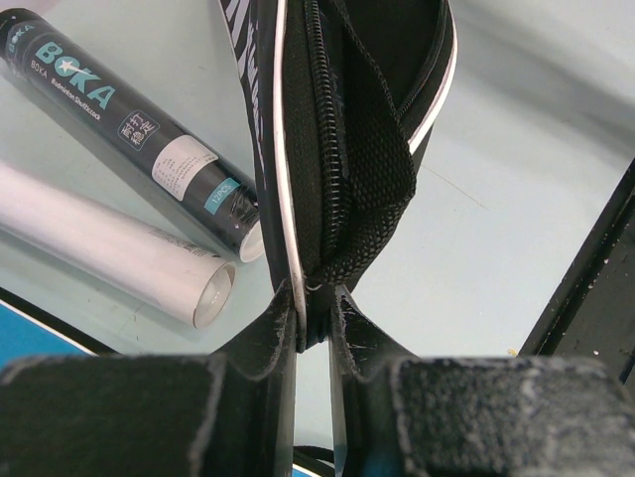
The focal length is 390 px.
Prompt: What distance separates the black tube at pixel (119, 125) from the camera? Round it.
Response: 38 cm

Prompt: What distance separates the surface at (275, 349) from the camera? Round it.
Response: 8 cm

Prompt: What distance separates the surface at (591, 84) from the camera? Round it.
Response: 45 cm

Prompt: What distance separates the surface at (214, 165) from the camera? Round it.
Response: 36 cm

